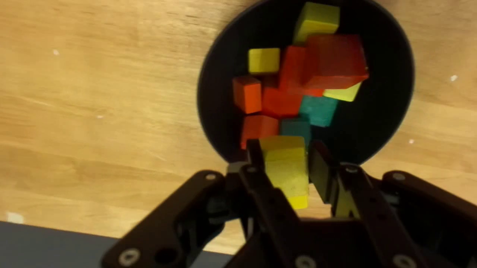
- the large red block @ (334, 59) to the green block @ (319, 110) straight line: 2.5 in
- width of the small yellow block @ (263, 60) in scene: 1.1 in
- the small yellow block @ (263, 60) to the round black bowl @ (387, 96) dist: 4.4 in
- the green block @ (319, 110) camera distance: 10.2 in
